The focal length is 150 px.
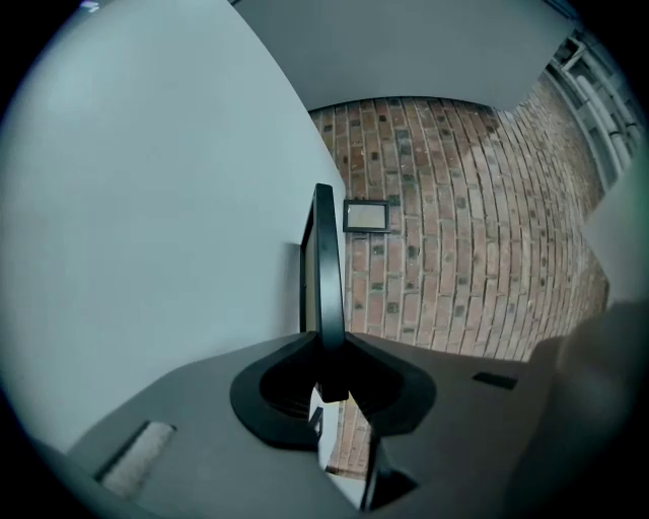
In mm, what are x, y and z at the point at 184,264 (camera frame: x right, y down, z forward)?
(-89, 4, 75)

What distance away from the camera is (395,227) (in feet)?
1.567

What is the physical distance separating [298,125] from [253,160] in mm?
141

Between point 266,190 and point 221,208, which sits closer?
point 221,208

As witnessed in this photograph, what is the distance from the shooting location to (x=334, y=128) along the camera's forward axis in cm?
53.4

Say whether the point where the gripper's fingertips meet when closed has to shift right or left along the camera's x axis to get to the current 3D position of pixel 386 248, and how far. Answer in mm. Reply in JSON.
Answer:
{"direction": "right", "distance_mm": 189}

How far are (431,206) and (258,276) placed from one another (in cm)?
54.3

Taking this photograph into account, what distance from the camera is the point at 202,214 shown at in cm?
8.6

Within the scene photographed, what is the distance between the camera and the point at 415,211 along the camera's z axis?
45.7 cm

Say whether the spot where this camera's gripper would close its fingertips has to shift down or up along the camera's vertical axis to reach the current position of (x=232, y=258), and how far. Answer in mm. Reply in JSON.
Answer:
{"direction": "up", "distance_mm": 53}

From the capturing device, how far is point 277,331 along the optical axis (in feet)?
0.541

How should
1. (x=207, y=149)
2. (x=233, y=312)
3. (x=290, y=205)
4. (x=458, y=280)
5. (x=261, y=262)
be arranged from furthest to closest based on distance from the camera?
(x=458, y=280) > (x=290, y=205) > (x=261, y=262) > (x=233, y=312) > (x=207, y=149)

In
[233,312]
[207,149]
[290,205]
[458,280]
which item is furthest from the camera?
[458,280]

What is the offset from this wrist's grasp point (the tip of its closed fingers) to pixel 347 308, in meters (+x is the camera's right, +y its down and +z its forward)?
(0.064, 0.128, 0.421)

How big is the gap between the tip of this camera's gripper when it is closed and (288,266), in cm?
10.9

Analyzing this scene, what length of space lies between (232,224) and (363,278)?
0.458m

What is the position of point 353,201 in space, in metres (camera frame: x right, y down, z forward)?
(0.087, -0.190, 0.490)

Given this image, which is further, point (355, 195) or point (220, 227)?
point (355, 195)

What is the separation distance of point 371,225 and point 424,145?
0.379 metres

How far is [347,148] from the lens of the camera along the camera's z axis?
0.520 meters

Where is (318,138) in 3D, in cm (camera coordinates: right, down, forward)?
(-1.8, -25.4, 27.7)

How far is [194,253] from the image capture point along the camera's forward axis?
8.2 cm

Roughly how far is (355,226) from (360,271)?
0.498 ft

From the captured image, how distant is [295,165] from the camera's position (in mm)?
201

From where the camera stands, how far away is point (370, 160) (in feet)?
1.627

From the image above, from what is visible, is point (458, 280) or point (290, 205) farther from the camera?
point (458, 280)

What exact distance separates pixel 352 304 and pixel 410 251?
0.265 meters
